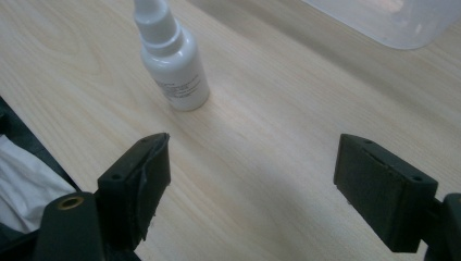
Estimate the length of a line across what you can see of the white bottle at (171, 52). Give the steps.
Physical size ≈ 2.8 cm
Endpoints: (142, 60), (196, 46)
Size in the image = √((196 - 142)² + (60 - 46)²) = 56 px
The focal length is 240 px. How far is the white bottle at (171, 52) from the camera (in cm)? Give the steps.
Depth = focal length · physical size / size in the image = 240 · 2.8 / 56 = 12.0 cm
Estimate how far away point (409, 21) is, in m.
0.178
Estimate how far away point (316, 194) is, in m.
0.140
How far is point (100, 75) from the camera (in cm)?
17.8
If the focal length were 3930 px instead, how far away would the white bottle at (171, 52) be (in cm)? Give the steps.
Depth = focal length · physical size / size in the image = 3930 · 2.8 / 56 = 196.5 cm
